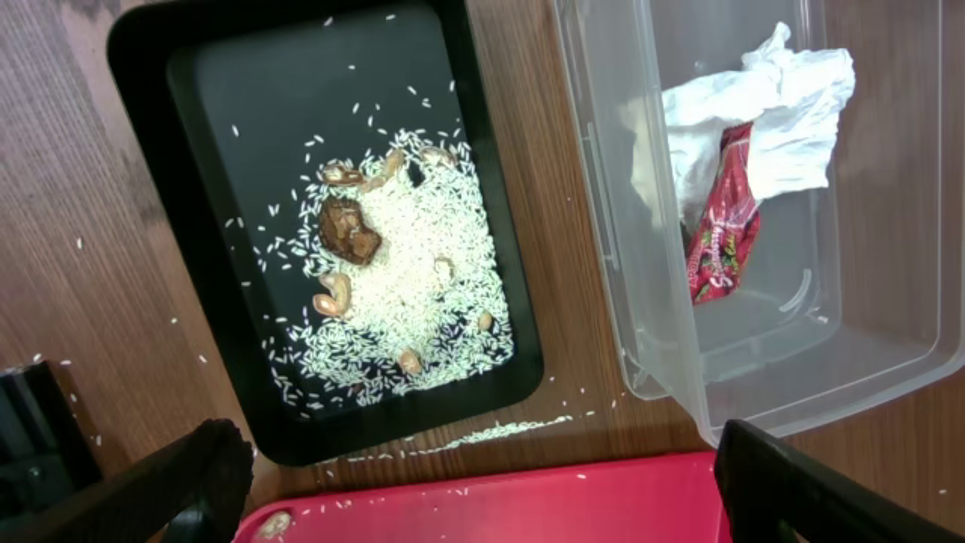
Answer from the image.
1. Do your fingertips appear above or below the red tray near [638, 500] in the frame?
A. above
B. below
A
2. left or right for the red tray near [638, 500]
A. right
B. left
A
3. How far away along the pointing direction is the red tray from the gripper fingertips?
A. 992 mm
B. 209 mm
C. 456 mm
B
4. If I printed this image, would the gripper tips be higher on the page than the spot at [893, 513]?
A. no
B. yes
B
